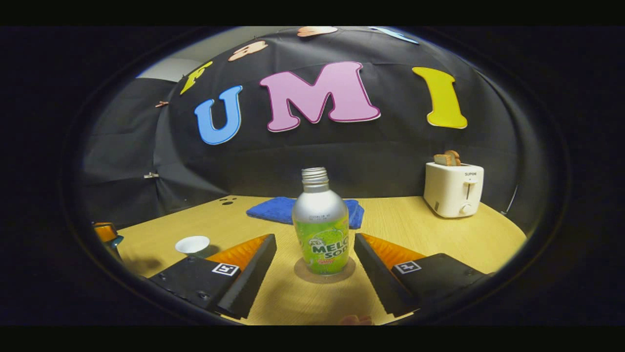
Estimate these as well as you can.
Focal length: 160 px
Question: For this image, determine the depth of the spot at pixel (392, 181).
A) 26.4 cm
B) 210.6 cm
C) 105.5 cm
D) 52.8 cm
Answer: D

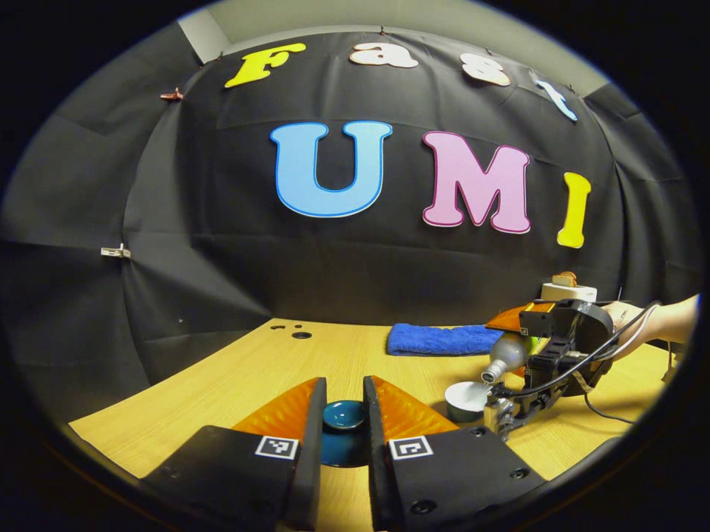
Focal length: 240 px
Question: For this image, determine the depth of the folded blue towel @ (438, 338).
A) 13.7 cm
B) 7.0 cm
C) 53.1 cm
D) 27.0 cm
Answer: C

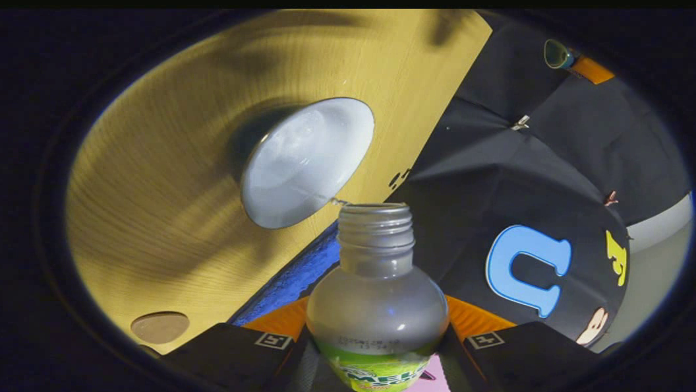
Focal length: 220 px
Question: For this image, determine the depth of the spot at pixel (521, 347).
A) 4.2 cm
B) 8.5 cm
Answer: A

